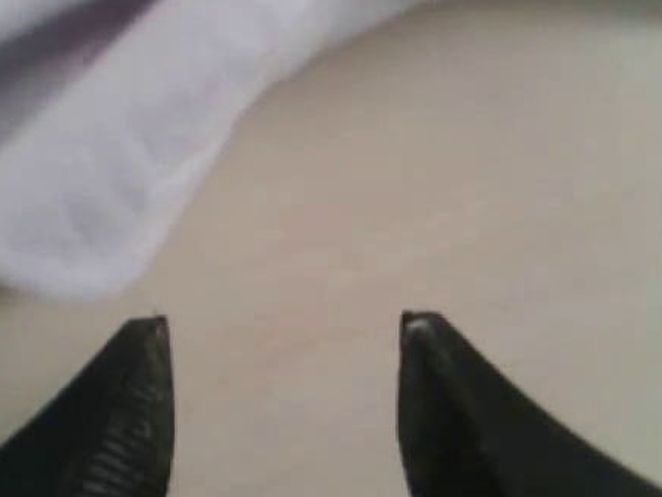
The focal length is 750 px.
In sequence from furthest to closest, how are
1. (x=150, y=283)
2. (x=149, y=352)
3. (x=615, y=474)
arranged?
1. (x=150, y=283)
2. (x=149, y=352)
3. (x=615, y=474)

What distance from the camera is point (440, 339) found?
0.351 feet

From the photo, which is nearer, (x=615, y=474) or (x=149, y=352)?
(x=615, y=474)

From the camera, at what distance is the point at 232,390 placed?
160 millimetres

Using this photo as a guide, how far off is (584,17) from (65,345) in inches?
5.20

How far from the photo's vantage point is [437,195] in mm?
166

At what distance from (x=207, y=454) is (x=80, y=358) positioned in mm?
33

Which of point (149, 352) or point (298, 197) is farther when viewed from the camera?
point (298, 197)

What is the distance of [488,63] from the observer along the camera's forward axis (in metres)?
0.166

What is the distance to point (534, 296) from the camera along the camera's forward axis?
176 mm

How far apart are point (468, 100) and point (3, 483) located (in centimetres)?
12.3

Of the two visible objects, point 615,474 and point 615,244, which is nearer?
point 615,474

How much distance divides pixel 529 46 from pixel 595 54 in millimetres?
16

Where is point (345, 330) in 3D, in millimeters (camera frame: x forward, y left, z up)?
(165, -3, -17)

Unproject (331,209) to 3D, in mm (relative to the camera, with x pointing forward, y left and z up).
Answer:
(161, 0, 8)

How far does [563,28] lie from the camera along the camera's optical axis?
169mm

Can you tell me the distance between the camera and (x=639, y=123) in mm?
178

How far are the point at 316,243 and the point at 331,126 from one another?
0.082 ft

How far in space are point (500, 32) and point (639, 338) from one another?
78 mm

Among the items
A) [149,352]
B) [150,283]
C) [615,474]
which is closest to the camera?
[615,474]

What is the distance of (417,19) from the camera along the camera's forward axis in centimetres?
16.0

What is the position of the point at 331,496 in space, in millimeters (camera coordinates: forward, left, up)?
(169, 0, -52)

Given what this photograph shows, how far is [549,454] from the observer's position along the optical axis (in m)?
0.081
